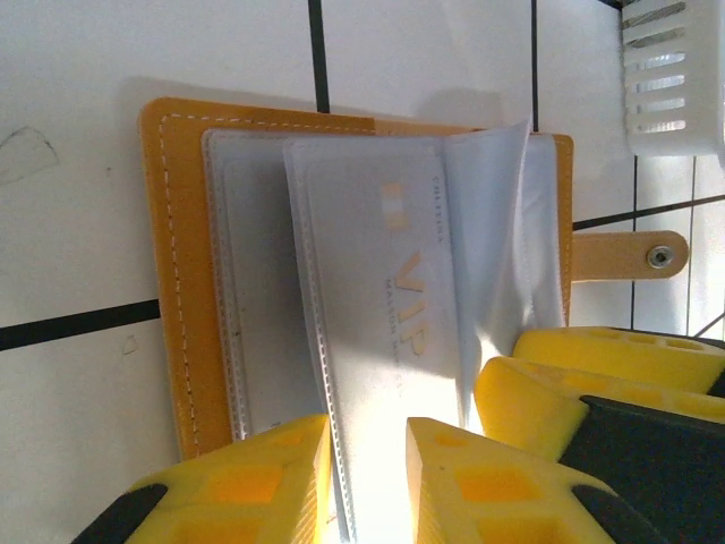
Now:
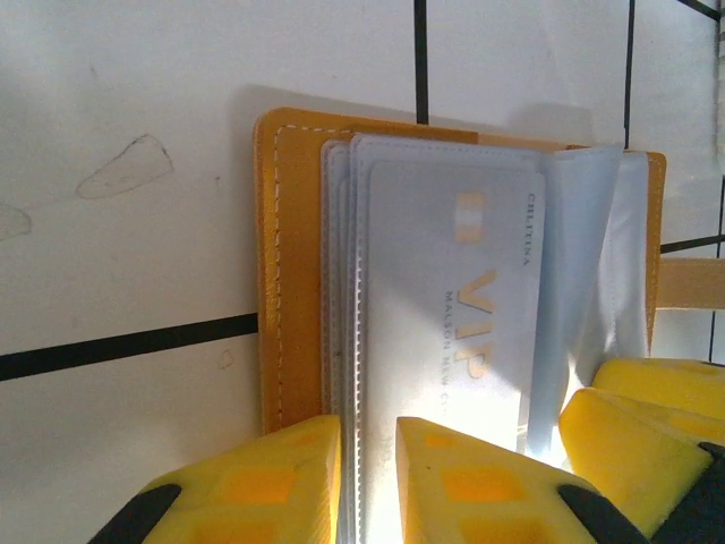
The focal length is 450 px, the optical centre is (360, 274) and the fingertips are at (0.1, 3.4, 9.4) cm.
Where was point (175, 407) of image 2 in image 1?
[78, 395]
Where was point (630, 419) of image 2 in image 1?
[528, 381]
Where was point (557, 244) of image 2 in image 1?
[464, 222]
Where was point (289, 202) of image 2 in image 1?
[179, 189]
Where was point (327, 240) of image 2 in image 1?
[217, 224]
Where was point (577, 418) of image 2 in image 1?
[487, 384]
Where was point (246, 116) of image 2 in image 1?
[132, 106]
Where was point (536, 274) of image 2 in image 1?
[448, 250]
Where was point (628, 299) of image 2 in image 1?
[543, 274]
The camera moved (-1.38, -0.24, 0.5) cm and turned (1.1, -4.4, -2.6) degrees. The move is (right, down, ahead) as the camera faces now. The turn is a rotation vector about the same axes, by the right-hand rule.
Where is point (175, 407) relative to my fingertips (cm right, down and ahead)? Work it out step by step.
Same point in image 1: (78, 395)
Lens distortion: small
Without the rotation = (78, 395) rotated by (-1.1, 4.4, 2.6) degrees = (118, 387)
Disparity in x = 118 - 175 = -57 px
Pixels from centre = 118 - 360 = -242 px
Depth = (focal length * move right - pixels from centre * move ahead) / disparity = (450 * (-1.38) - (-242) * 0.5) / (-57) = (-621 - (-121)) / (-57) = -500 / (-57) = 8.8 cm
Right of the camera = (x - centre x) * depth / focal length = (175 - 360) * 8.8 / 450 = -3.6 cm
Down from the camera = (y - centre y) * depth / focal length = (407 - 274) * 8.8 / 450 = 2.6 cm
From the fingertips = (right, down, depth) - fingertips = (-3.6, 2.6, 8.8) - (0.1, 3.4, 9.4) = (-3.7, -0.8, -0.6) cm
Is that point where the fingertips would close? maybe
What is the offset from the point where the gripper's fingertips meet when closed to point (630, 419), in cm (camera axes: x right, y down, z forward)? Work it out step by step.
Same point in image 1: (528, 381)
Lens distortion: small
Without the rotation = (528, 381) rotated by (-1.1, 4.4, 2.6) degrees = (564, 402)
Disparity in x = 564 - 630 = -66 px
Pixels from centre = 564 - 360 = 204 px
Depth = (focal length * move right - pixels from centre * move ahead) / disparity = (450 * (-1.38) - 204 * 0.5) / (-66) = (-621 - 102) / (-66) = -723 / (-66) = 11.0 cm
Right of the camera = (x - centre x) * depth / focal length = (630 - 360) * 11.0 / 450 = 6.6 cm
Down from the camera = (y - centre y) * depth / focal length = (419 - 274) * 11.0 / 450 = 3.5 cm
From the fingertips = (right, down, depth) - fingertips = (6.6, 3.5, 11.0) - (0.1, 3.4, 9.4) = (6.5, 0.1, 1.6) cm
Is that point where the fingertips would close? no
